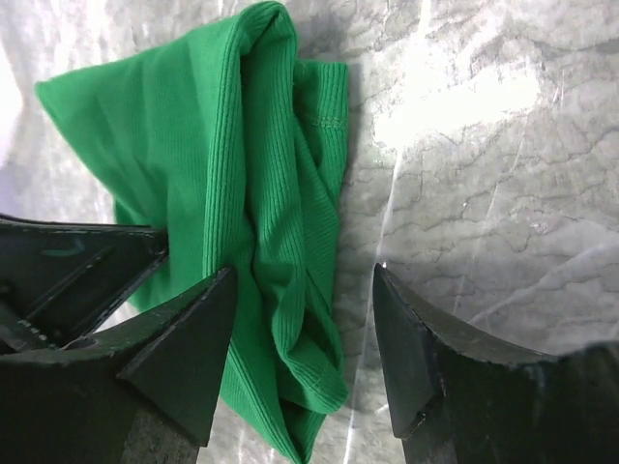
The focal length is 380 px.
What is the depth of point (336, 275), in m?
0.167
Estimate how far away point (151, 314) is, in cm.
9.6
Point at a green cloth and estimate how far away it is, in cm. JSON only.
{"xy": [214, 132], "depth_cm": 13.2}
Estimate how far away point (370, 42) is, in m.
0.131
